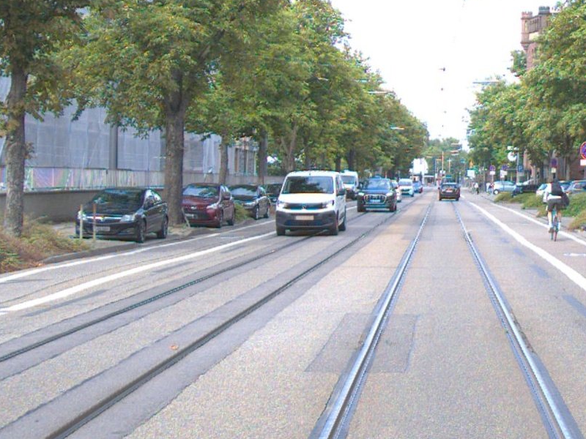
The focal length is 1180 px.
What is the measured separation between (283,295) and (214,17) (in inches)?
920

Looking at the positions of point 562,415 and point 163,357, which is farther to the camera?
point 163,357

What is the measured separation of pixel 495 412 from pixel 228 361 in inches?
117

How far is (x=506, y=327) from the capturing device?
1241cm

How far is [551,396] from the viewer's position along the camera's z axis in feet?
27.8

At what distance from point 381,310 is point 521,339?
266 centimetres

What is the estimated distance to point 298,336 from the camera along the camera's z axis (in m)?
11.8

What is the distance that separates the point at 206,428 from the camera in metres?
7.44

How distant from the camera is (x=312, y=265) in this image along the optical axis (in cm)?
2180

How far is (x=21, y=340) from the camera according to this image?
11749 mm

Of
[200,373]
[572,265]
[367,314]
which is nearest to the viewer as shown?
[200,373]

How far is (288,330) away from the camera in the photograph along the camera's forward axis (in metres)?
12.3

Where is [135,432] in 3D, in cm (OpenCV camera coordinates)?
(-93, 121, 734)

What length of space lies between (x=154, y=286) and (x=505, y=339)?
24.4 ft

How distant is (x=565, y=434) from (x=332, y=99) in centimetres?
7174

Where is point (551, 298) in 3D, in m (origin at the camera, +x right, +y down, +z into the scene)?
(3.49, 1.03, 15.76)

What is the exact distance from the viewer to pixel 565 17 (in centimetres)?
4269

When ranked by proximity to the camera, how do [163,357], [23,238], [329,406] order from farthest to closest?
[23,238] → [163,357] → [329,406]

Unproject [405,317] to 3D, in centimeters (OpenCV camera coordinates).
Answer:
(127, 106, 1340)

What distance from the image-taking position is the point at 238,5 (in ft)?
116

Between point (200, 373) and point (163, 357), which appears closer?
point (200, 373)

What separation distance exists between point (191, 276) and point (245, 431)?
1215cm
